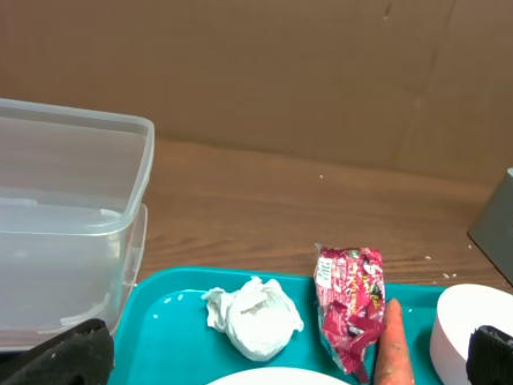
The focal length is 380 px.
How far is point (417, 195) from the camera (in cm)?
61.3
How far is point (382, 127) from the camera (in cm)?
64.0
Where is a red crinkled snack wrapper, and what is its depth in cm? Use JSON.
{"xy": [348, 276], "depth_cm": 34.3}
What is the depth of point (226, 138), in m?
0.613
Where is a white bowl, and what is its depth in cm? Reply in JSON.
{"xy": [473, 306], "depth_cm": 33.8}
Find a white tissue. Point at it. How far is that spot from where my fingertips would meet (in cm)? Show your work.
Where the fingertips would meet: pixel (287, 340), depth ≈ 9.5 cm
White tissue: pixel (253, 312), depth ≈ 28.3 cm
Ahead = object depth − fingertip depth = 28.3 − 9.5 = 18.8 cm
Right of the fingertips ≈ -2.8 cm
Down from the fingertips ≈ 4.5 cm
Total distance = √(ahead² + right² + down²) = √(18.8² + (-2.8)² + 4.5²) = 19.5 cm
